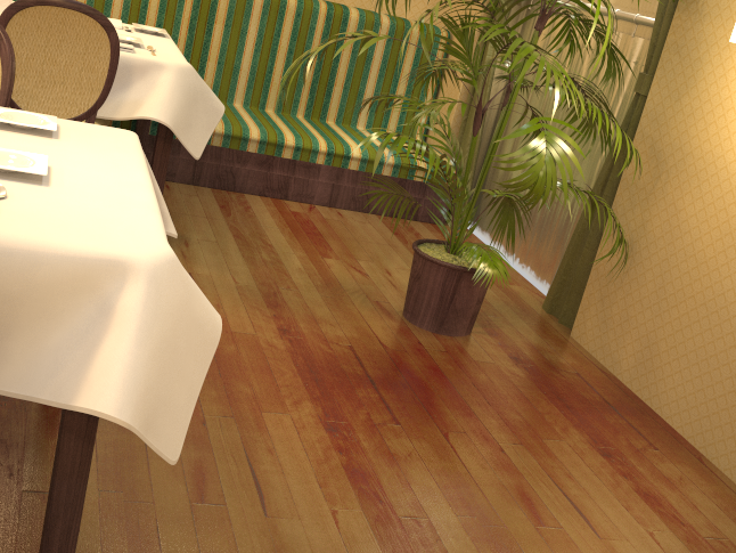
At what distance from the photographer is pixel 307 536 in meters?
2.42

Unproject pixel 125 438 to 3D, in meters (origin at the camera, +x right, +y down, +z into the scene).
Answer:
(-0.64, 0.43, 2.64)

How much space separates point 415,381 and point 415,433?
41 centimetres

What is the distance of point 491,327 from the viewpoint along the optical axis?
13.9 feet

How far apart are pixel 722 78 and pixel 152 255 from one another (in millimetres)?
2614

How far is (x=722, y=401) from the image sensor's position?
3.44 m

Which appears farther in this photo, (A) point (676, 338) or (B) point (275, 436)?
(A) point (676, 338)

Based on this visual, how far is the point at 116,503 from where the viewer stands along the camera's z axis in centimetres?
234

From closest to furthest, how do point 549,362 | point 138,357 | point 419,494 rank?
point 138,357 < point 419,494 < point 549,362

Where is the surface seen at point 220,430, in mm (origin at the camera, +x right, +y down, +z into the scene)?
(-413, 430, 2809)

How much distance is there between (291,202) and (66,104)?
1.92 meters

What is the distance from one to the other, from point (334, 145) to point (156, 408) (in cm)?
387

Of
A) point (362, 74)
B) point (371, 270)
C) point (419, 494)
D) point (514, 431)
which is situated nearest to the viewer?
point (419, 494)

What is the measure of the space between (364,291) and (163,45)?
1411mm

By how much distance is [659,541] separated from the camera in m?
2.83

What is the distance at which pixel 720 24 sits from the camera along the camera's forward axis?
3.71m

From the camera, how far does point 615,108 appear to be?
15.2ft

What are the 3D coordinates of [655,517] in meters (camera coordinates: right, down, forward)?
(0.83, 0.69, 2.97)

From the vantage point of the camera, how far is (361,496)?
2659 mm

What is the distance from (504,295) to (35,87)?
2281mm

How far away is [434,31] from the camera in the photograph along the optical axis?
6013 millimetres

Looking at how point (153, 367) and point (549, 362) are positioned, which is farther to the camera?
point (549, 362)

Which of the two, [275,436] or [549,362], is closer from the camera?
[275,436]
